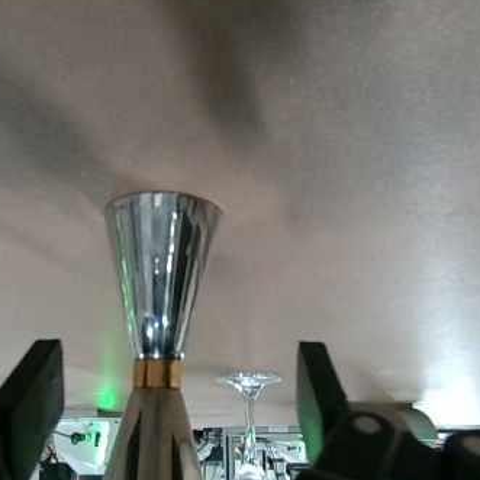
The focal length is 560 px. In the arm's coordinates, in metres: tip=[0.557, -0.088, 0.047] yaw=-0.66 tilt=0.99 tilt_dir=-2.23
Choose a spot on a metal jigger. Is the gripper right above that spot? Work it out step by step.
Metal jigger: at (158, 229)
Going straight down, the gripper lands at: (178, 386)
Gap right in the image ~ -0.006 m
Gap up in the image ~ 0.011 m
Image right, in the arm's axes = (cos(yaw), sin(yaw)) = (cos(-0.66), sin(-0.66)) = (0.790, -0.613)
Image up, in the arm's axes = (-sin(yaw), cos(yaw)) = (0.613, 0.790)
Move = gap right * image right + gap up * image up = -0.006 * (0.790, -0.613) + 0.011 * (0.613, 0.790) = (0.002, 0.012) m
New position = tip + move = (0.557, -0.088) + (0.002, 0.012) = (0.559, -0.076) m
Length of the move = sqrt(0.002**2 + 0.012**2) = 0.012 m
Lined up (within 0.02 m)? 0.012 < 0.02, so yes
